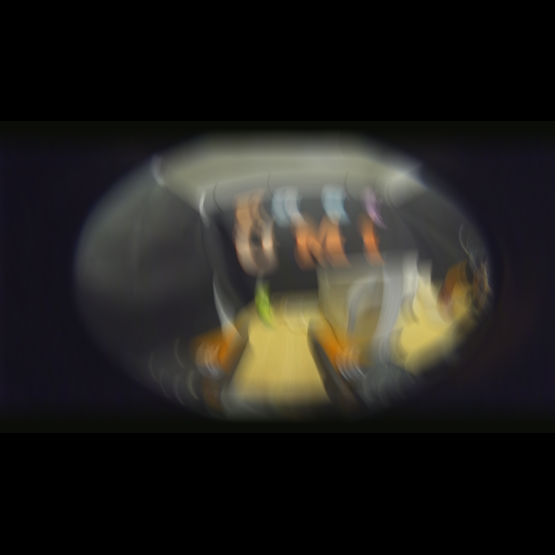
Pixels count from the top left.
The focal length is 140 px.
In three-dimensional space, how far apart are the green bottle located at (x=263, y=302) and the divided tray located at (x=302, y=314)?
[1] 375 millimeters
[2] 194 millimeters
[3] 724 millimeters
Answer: 2
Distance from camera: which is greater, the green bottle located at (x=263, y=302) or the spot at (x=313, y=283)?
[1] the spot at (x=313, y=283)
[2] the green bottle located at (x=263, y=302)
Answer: 1
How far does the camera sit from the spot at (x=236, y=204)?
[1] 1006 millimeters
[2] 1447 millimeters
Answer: 1
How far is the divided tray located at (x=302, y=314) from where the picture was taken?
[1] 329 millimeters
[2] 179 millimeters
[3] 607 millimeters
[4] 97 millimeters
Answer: 3
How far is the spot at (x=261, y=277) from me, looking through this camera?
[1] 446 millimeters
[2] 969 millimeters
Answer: 2
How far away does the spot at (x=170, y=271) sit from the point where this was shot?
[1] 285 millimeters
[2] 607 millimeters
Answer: 2
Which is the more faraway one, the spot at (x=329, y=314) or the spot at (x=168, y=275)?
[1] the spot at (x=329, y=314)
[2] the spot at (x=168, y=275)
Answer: 2
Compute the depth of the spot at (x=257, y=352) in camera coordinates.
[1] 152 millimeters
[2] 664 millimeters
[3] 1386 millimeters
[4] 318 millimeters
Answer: 4
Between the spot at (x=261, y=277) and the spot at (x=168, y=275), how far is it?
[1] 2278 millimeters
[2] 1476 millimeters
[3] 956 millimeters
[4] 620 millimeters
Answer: 4
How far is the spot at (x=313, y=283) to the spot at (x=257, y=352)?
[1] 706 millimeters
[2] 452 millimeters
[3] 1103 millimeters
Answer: 1
